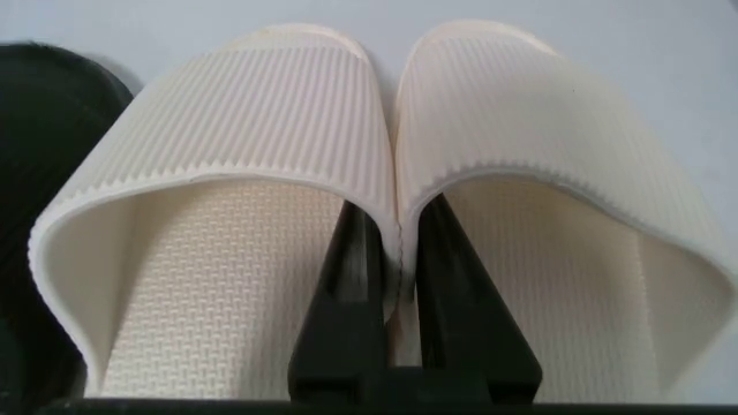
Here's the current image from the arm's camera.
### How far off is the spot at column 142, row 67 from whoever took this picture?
About 168 mm.

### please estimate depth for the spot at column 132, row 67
About 167 mm.

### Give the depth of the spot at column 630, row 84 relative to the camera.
About 211 mm.

